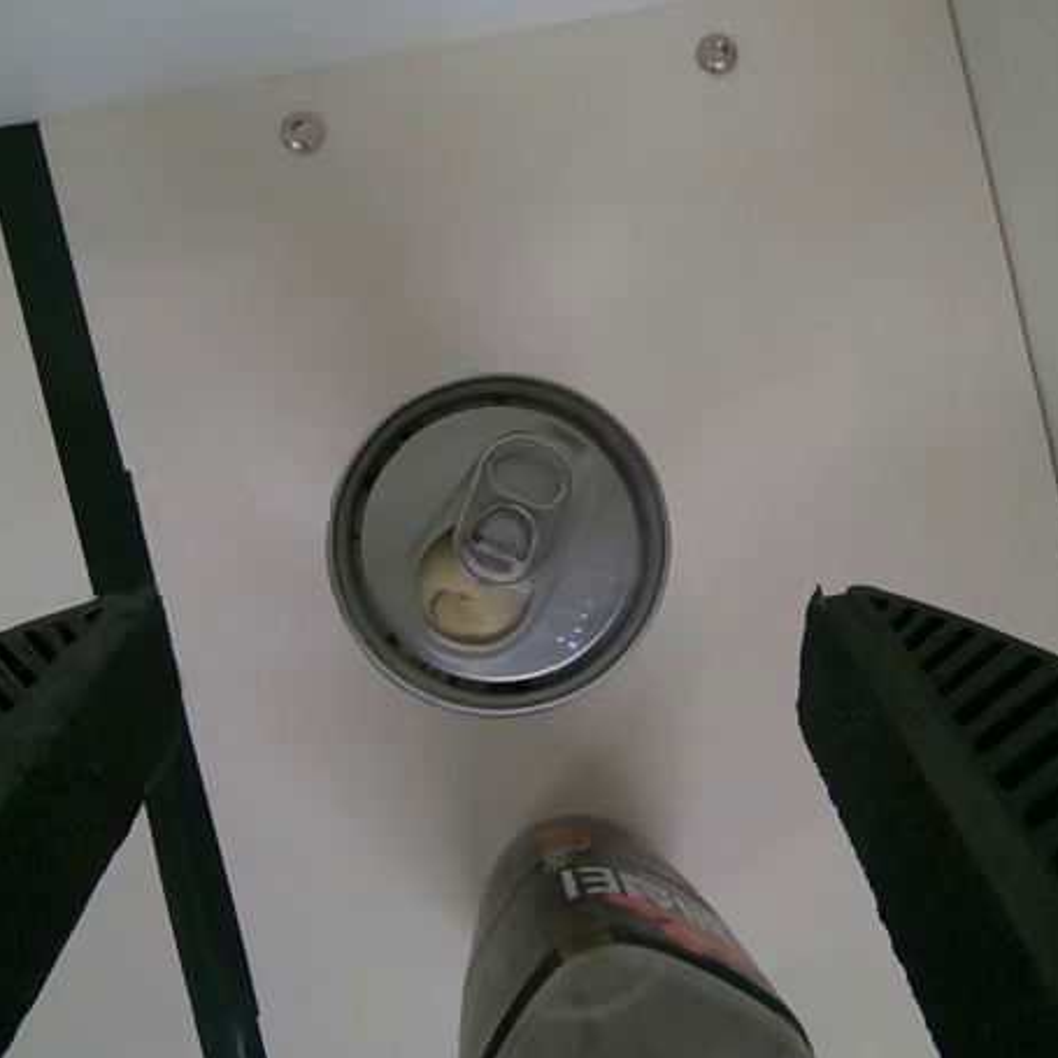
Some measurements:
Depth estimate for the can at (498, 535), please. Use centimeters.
14.6

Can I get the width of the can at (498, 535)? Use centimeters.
5.4

